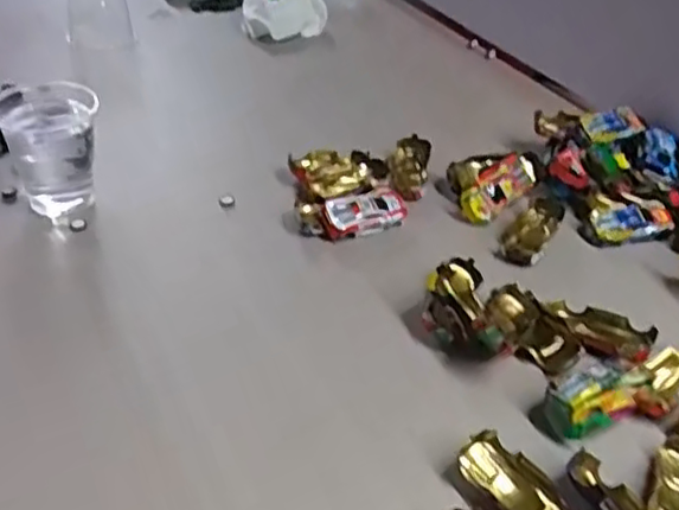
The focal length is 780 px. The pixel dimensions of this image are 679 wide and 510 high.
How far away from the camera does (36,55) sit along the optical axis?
743mm

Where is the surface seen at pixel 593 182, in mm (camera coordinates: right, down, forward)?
(185, -53, 570)

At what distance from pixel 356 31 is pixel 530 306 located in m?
0.417

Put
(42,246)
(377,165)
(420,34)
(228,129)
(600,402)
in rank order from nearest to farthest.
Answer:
1. (600,402)
2. (42,246)
3. (377,165)
4. (228,129)
5. (420,34)

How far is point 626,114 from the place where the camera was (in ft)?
1.986

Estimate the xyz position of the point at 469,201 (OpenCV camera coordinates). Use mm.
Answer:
(91, -38, 548)

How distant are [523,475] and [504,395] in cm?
5.7

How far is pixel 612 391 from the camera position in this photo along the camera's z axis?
1.329 feet

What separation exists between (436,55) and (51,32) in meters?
0.371

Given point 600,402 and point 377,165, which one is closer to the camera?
point 600,402

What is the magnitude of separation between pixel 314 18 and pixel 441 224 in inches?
13.02

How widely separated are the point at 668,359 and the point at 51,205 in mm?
412

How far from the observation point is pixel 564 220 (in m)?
0.544

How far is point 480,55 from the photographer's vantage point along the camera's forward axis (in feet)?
2.494

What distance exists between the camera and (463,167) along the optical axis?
576mm

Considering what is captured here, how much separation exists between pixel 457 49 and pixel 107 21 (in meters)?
0.337

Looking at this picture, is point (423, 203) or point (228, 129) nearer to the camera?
point (423, 203)

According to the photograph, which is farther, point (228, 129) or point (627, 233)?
point (228, 129)

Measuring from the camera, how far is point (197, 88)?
69.8 cm

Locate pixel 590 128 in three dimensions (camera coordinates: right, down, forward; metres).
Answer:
(0.188, -0.094, 0.584)

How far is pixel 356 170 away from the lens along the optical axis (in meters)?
0.582

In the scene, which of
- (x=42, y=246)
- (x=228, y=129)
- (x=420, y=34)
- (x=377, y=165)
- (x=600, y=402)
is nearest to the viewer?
(x=600, y=402)

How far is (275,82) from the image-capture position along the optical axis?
0.707 m
